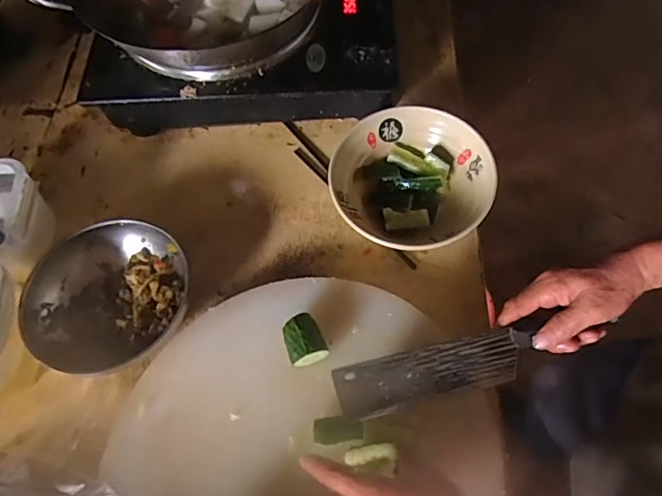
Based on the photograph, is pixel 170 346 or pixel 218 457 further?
pixel 170 346

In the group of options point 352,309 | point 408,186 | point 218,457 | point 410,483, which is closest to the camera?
point 410,483

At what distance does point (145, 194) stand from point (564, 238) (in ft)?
4.036

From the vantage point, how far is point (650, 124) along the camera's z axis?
1.609 metres

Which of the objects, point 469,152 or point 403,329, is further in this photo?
point 469,152

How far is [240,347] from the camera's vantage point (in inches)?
22.66

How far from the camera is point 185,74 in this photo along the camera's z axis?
0.672 m

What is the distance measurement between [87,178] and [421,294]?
494mm

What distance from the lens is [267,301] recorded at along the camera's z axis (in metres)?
0.599

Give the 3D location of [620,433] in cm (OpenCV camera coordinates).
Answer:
(29.0, 18.6, 47.9)

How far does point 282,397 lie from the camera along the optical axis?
549mm

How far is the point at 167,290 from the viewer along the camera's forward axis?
0.621m

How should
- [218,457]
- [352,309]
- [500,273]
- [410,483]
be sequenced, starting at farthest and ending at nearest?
[500,273]
[352,309]
[218,457]
[410,483]

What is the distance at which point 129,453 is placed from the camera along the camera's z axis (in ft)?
1.772

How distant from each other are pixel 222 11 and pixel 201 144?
0.625ft

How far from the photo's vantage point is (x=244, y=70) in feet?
2.174

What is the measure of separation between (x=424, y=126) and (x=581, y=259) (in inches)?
41.30

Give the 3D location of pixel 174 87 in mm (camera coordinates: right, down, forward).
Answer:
(-197, -207, 671)

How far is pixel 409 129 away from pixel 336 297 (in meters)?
0.248

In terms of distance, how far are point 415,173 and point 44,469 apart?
1.659ft

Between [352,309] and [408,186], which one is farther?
[408,186]

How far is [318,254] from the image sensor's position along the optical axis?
2.164ft

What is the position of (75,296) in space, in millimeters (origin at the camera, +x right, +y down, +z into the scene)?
(-290, 54, 637)
